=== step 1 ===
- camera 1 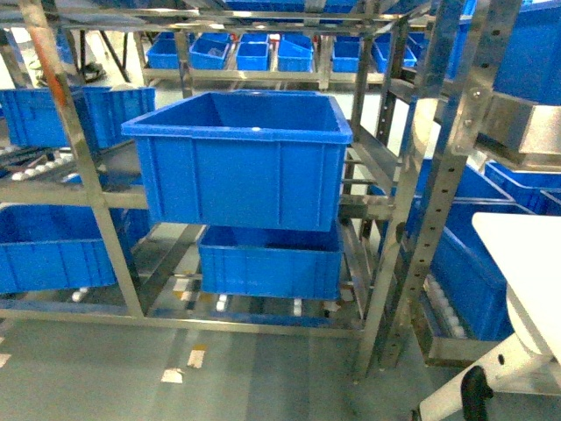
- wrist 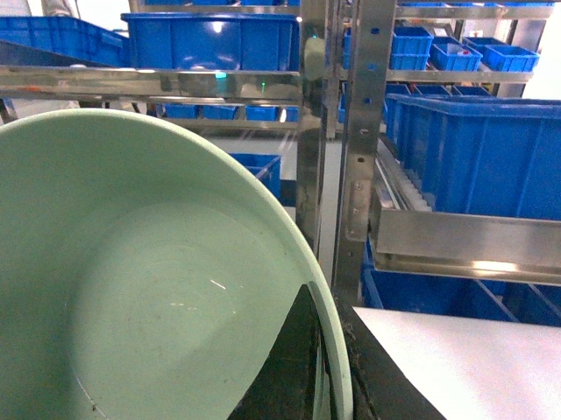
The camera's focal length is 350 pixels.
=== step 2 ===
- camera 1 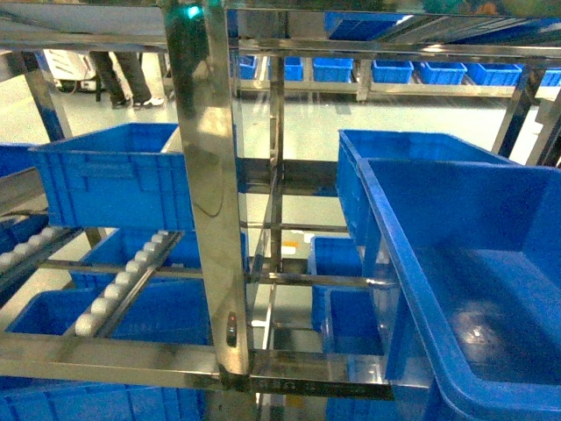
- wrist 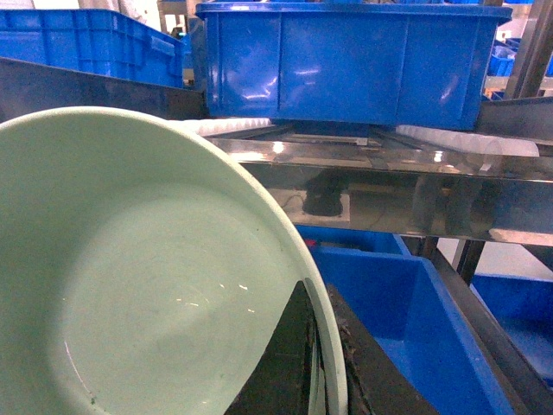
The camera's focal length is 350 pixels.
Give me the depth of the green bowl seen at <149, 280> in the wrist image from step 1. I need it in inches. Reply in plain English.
From the lens, the green bowl seen at <149, 280> in the wrist image from step 1 is about 4.6 inches away.
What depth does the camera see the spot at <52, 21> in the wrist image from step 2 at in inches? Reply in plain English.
Seen from the camera, the spot at <52, 21> in the wrist image from step 2 lies at a depth of 23.9 inches.
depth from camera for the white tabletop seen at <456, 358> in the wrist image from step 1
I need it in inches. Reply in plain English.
From the lens, the white tabletop seen at <456, 358> in the wrist image from step 1 is about 20.3 inches away.
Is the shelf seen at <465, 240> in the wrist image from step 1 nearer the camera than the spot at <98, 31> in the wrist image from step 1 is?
yes
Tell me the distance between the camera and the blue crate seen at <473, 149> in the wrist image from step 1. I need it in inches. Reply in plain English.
The distance between the lens and the blue crate seen at <473, 149> in the wrist image from step 1 is 18.4 inches.
